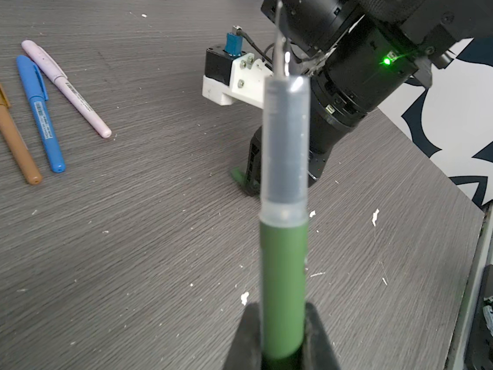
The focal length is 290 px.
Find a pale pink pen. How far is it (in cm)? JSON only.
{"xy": [42, 59], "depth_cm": 31.3}
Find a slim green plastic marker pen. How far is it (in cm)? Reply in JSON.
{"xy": [280, 367], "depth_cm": 6.9}
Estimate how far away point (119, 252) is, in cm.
24.3
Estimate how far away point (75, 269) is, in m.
0.223
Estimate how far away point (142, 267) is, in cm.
24.5
